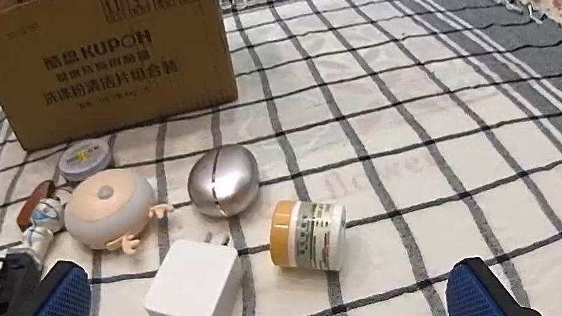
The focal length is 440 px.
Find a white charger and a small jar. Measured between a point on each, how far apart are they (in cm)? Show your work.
White charger: at (194, 287), depth ≈ 23.6 cm
Small jar: at (308, 235), depth ≈ 23.8 cm
Difference across the image ≈ 7.1 cm
Depth difference = 23.8 - 23.6 = 0.2 cm
Total distance = √(difference across the image² + depth difference²) = √(7.1² + 0.2²) = 7.1 cm
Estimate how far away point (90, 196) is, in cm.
29.6
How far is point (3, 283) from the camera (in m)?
0.238
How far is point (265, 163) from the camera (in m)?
0.344
